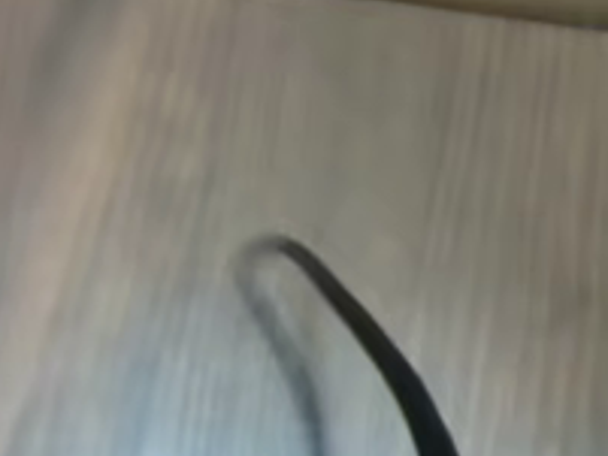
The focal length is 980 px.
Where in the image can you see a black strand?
(428, 430)

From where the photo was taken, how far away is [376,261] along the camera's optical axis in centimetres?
40.0

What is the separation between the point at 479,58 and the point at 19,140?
0.187m

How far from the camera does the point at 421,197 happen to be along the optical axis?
0.402 metres

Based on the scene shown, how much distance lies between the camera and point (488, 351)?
38.7 centimetres

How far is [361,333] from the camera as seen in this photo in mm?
395

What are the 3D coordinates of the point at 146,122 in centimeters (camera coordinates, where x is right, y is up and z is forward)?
(-6.0, 4.1, 42.1)

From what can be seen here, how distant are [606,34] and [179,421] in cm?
23.5

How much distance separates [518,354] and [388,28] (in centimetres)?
14.5

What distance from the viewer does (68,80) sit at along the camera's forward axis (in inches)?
16.87

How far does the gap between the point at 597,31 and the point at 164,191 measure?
0.622 ft

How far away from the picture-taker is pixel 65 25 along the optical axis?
1.420 ft

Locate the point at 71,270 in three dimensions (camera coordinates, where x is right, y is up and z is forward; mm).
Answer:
(-89, -18, 414)

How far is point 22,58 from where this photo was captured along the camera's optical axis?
43.2 centimetres

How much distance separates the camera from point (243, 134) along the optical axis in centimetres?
41.6
